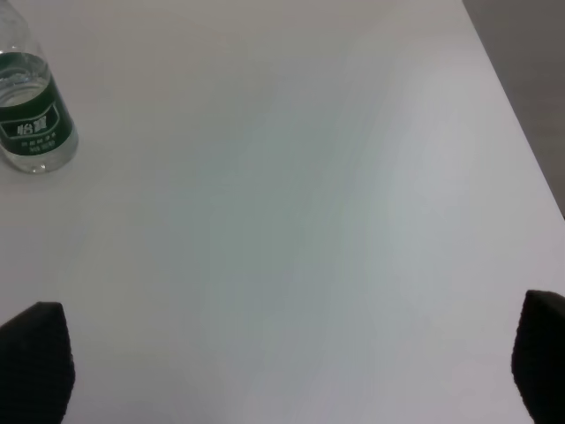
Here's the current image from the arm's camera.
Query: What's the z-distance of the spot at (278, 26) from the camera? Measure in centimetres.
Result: about 56.3 cm
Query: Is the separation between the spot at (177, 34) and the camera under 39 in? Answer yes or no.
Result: yes
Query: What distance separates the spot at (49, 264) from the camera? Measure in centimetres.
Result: about 38.7 cm
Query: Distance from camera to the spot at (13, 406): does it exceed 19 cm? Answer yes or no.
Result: no
